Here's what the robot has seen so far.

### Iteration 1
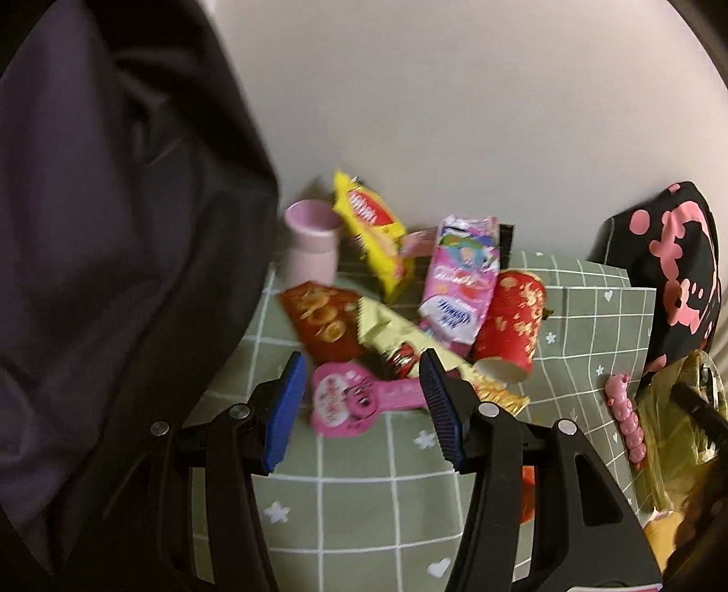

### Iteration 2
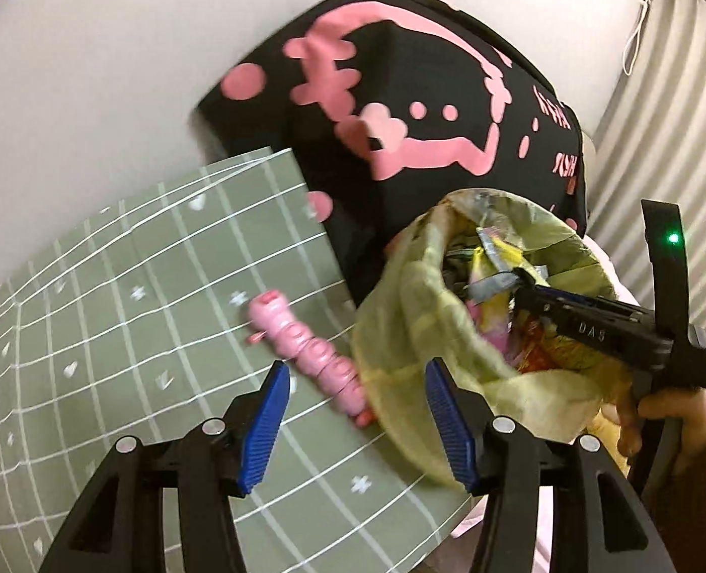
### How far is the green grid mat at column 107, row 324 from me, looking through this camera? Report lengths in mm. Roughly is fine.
224

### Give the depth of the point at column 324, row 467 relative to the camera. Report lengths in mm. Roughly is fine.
201

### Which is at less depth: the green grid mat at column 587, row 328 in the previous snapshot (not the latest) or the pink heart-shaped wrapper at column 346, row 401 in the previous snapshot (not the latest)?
pink heart-shaped wrapper

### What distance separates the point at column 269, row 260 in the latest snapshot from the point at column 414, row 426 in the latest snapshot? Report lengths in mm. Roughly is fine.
189

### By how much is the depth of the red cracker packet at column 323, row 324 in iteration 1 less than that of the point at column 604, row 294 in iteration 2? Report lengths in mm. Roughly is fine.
31

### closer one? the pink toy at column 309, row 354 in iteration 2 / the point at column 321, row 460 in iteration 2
point at column 321, row 460 in iteration 2

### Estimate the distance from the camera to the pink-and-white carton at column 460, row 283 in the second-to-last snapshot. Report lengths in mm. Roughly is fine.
221

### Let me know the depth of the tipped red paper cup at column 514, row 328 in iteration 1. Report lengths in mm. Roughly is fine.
198

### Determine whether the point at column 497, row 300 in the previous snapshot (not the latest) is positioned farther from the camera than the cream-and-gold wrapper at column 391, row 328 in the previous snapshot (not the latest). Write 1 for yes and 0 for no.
1

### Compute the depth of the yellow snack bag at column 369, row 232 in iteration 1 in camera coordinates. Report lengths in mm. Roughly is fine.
220

